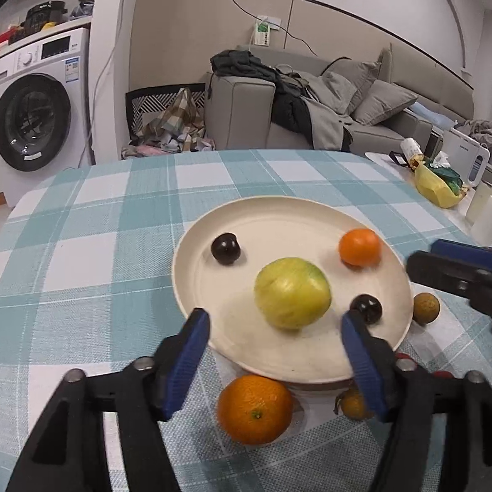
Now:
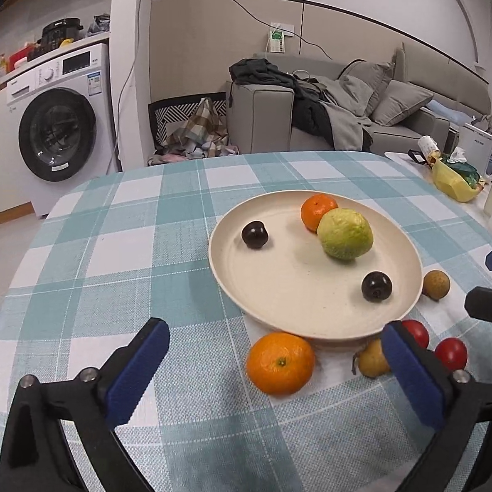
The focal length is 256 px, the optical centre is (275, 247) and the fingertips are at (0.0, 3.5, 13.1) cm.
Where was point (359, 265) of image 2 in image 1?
[344, 286]
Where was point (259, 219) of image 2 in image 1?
[231, 230]
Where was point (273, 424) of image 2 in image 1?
[250, 470]
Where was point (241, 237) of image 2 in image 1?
[210, 252]
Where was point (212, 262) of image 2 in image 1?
[175, 282]
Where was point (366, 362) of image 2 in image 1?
[350, 403]
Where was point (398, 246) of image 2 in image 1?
[385, 264]
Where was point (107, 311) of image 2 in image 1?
[64, 334]
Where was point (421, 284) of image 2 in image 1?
[411, 310]
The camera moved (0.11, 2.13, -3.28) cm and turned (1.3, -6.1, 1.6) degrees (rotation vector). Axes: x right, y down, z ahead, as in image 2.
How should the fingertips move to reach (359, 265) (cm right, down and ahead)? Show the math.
In image 1: (344, 286)
Lens distortion: small
Without the rotation = (344, 286) rotated by (-1.3, 6.1, -1.6) degrees = (376, 291)
Disparity in y = 291 - 265 = 26 px
Pixels from centre = 291 - 247 = 44 px
Depth = (focal length * move down - pixels from centre * move ahead) / disparity = (256 * 2.13 - 44 * (-3.28)) / 26 = (545.28 - (-144.32)) / 26 = 689.6 / 26 = 26.5 cm
Right of the camera: about 9.0 cm
Down from the camera: about 2.0 cm
From the fingertips = (right, down, depth) - fingertips = (9.0, 2.0, 26.5) - (0.0, 3.5, 13.1) = (9.0, -1.5, 13.4) cm
Would closing now pinch that exact spot? no
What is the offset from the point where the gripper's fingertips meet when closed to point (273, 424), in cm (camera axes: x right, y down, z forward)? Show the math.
In image 1: (250, 470)
Lens distortion: too large to triangulate
Depth: about 14.3 cm
Right of the camera: about -0.1 cm
Down from the camera: about 12.0 cm
From the fingertips = (right, down, depth) - fingertips = (-0.1, 12.0, 14.3) - (0.0, 3.5, 13.1) = (-0.1, 8.5, 1.2) cm
Would closing now pinch that exact spot? no
